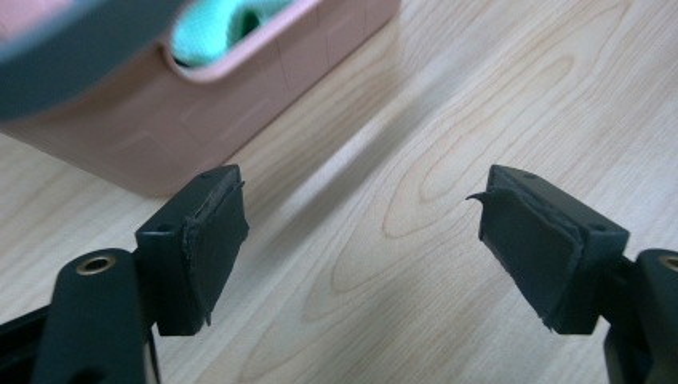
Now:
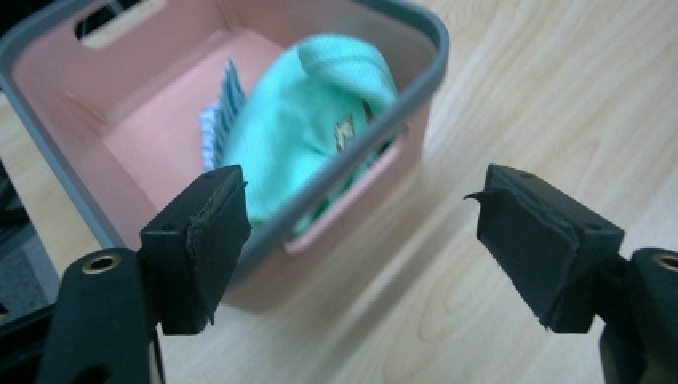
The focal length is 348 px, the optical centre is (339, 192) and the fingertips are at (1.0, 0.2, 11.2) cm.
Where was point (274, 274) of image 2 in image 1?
[168, 122]
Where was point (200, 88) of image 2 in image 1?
out of view
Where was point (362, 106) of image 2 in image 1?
out of view
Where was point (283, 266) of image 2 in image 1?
[180, 102]
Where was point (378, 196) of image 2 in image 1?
[339, 54]
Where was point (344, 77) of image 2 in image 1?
out of view
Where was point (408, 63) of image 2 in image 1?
out of view
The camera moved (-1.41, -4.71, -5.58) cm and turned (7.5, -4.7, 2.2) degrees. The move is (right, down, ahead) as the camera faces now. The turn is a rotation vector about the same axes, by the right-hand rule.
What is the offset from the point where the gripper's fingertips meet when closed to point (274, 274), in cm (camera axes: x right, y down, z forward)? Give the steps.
In image 1: (168, 122)
Lens distortion: small
With the camera's turn undone = (168, 122) rotated by (-7.5, 4.7, -2.2) degrees = (203, 176)
Shift in y = 176 - 274 = -98 px
Pixels from centre = 176 - 192 = -16 px
Depth = (focal length × move down - pixels from centre × move ahead) / shift = (348 × (-4.71) - (-16) × (-5.58)) / (-98) = (-1639.08 - 89.28) / (-98) = -1728.36 / (-98) = 17.6 cm
Right of the camera = (x - centre x) × depth / focal length = (274 - 339) × 17.6 / 348 = -3.3 cm
Down from the camera = (y - centre y) × depth / focal length = (274 - 192) × 17.6 / 348 = 4.1 cm
From the fingertips = (right, down, depth) - fingertips = (-3.3, 4.1, 17.6) - (1.0, 0.2, 11.2) = (-4.3, 3.9, 6.4) cm
Is that point where the fingertips would close? no
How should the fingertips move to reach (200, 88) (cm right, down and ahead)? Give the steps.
In image 1: out of view, so can't triangulate
Depth ≈ 31.8 cm
Right of the camera = (x - centre x) × depth / focal length = (200 - 339) × 31.8 / 348 = -12.7 cm
Down from the camera = (y - centre y) × depth / focal length = (88 - 192) × 31.8 / 348 = -9.5 cm
From the fingertips = (right, down, depth) - fingertips = (-12.7, -9.5, 31.8) - (1.0, 0.2, 11.2) = (-13.7, -9.7, 20.6) cm
Is that point where the fingertips would close? no
